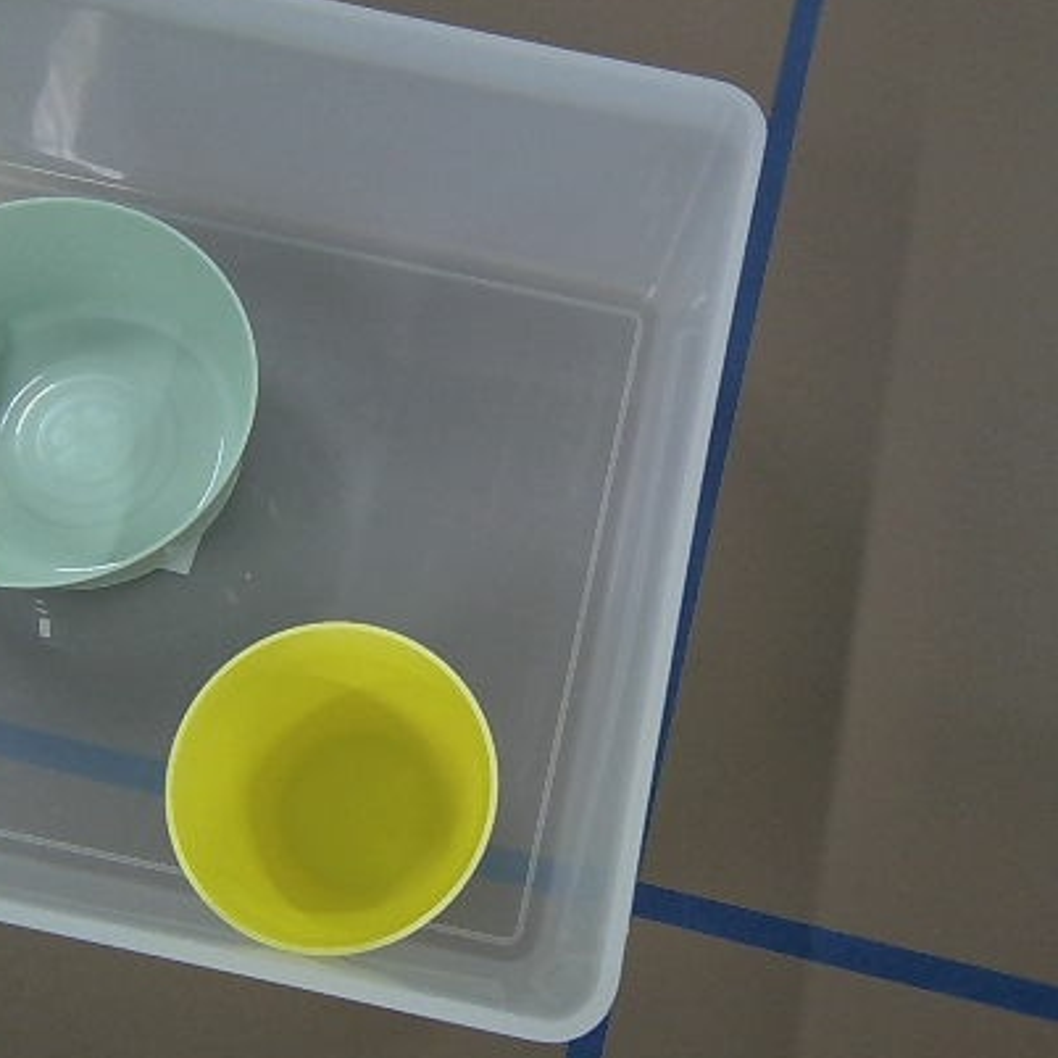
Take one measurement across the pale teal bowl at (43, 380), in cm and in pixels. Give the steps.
Actual size ≈ 11.4 cm
Opposite edges: (42, 198), (42, 585)
Size in the image = 585 − 198 = 387 px
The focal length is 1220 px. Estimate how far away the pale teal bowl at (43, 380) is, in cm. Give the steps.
Depth = focal length × actual size / size in the image = 1220 × 11.4 / 387 = 35.9 cm
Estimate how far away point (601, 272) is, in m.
0.403
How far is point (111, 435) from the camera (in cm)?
38.9
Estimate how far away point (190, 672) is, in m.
0.373
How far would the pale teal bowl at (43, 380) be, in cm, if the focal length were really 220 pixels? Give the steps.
Depth = focal length × actual size / size in the image = 220 × 11.4 / 387 = 6.5 cm
